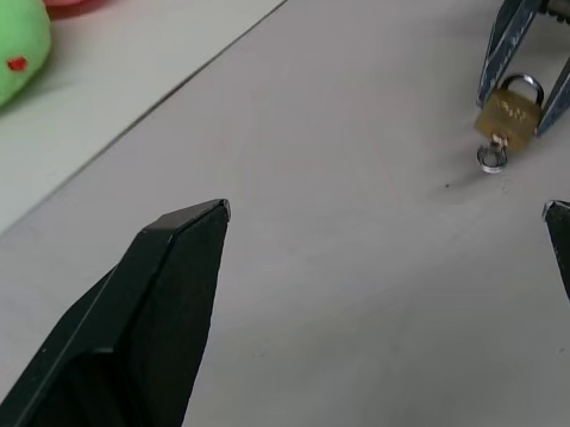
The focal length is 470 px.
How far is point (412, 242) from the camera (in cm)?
20.1
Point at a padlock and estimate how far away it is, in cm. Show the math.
Pixel: (508, 119)
Edges: (490, 95), (537, 128)
Span in pixels = sqrt((537 - 490)^2 + (128 - 95)^2) = 57 px
Real span ≈ 2.4 cm
Depth = focal length * real span / span in pixels = 470 * 2.4 / 57 = 19.8 cm
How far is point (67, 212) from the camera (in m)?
0.212
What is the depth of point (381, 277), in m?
0.192
